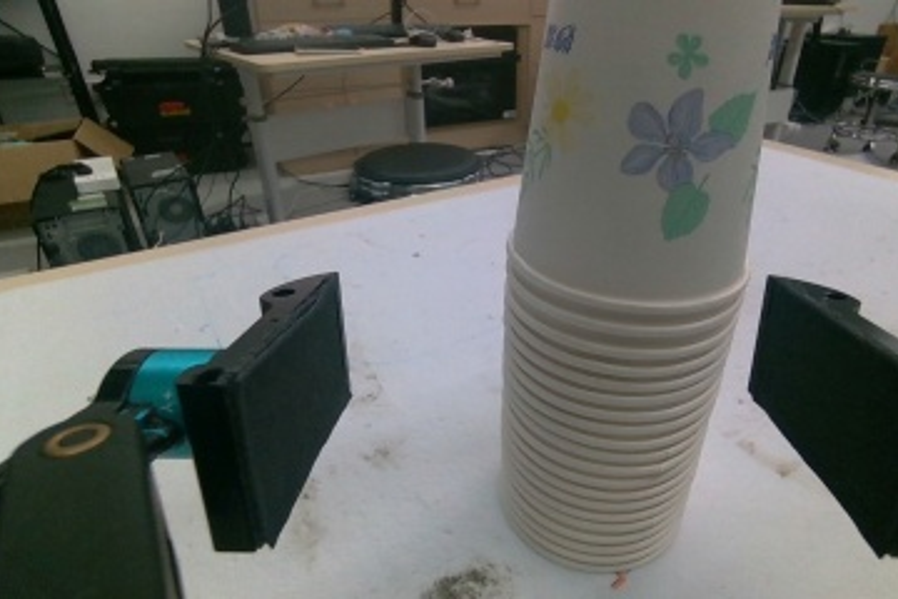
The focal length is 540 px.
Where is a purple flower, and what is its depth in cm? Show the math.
Pixel: (672, 141)
Opposite edges: (621, 170), (703, 117)
Span in the image = sqrt((703 - 621)^2 + (170 - 117)^2) = 98 px
Real span ≈ 2.1 cm
Distance from the camera = focal length * real span / span in the image = 540 * 2.1 / 98 = 11.6 cm
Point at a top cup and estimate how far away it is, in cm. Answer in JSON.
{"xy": [654, 68], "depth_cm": 11.7}
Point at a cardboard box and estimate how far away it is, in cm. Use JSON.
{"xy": [48, 143], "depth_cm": 190.7}
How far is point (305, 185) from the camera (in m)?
2.315
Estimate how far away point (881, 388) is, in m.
0.075
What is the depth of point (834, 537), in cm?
20.0
